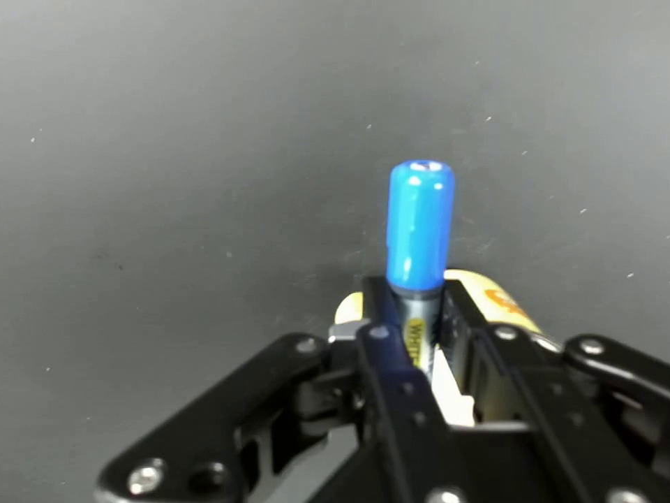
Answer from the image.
Query: Where along the depth axis is point <588, 188>, counting from the camera?
Result: 29.9 cm
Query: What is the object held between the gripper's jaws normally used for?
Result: It looks like a marker pen, which is normally used for writing or drawing.
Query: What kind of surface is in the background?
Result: A plain dark grey surface with small specks
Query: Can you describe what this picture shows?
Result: A black robotic gripper holds a marker with a blue cap above a dark grey surface, with a yellowish object partly hidden behind it.
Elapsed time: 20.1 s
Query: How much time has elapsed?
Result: The elapsed time is 20.1 seconds.
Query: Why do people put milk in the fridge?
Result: Keeping milk cold slows the growth of bacteria, so it stays fresh longer.
